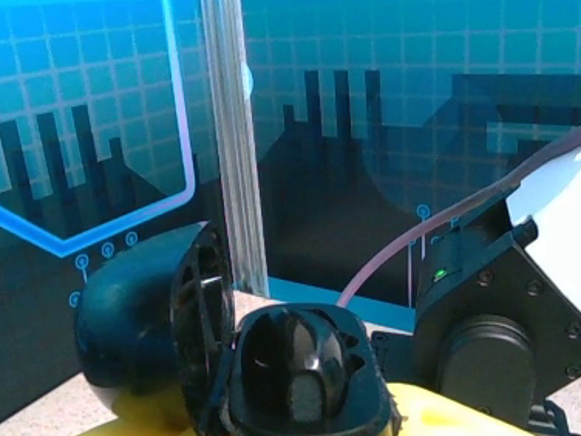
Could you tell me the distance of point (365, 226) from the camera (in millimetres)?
792

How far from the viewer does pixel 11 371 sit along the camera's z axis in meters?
0.627

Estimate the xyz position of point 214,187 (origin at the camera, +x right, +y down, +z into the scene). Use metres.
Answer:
(-0.107, -0.043, 0.850)

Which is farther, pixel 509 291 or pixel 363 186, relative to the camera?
pixel 363 186

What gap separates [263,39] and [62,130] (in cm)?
28.8

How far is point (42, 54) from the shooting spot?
609mm

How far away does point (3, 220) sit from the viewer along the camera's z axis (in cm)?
60.0

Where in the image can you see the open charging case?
(291,365)

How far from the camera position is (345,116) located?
2.471ft

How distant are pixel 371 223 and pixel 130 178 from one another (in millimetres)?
309

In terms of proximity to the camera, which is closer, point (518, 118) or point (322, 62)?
point (518, 118)

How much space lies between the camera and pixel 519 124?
637 mm

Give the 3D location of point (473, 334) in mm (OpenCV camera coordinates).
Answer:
(64, 41, 211)

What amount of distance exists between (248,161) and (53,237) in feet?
0.968

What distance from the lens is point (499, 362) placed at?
0.209 meters

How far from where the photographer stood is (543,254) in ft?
0.691

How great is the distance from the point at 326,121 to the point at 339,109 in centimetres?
2.5

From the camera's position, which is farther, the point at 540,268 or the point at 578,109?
the point at 578,109
